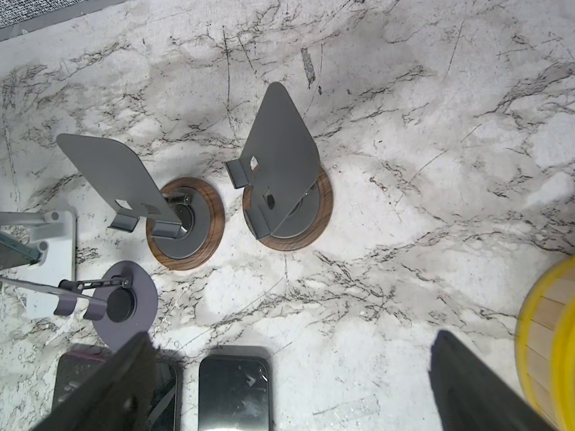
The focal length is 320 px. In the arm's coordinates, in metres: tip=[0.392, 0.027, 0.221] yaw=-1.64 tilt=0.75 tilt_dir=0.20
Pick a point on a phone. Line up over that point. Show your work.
Phone: at (235, 395)
Spot straight below the gripper: (348, 294)
Error right in the image ≈ -0.106 m
Error up in the image ≈ -0.086 m
Image right, in the arm's axes = (cos(yaw), sin(yaw)) = (cos(-1.64), sin(-1.64)) = (-0.069, -0.998)
Image up, in the arm's axes = (-sin(yaw), cos(yaw)) = (0.998, -0.069)
Move = error right * image right + error up * image up = -0.106 * (-0.069, -0.998) + (-0.086) * (0.998, -0.069) = (-0.079, 0.112) m
Goal = tip + move = (0.392, 0.027) + (-0.079, 0.112) = (0.313, 0.139) m
Distance to move = sqrt((-0.079)^2 + 0.112^2) = 0.137 m
Lined up already (within 0.02 m)? 0.137 >= 0.02, so no
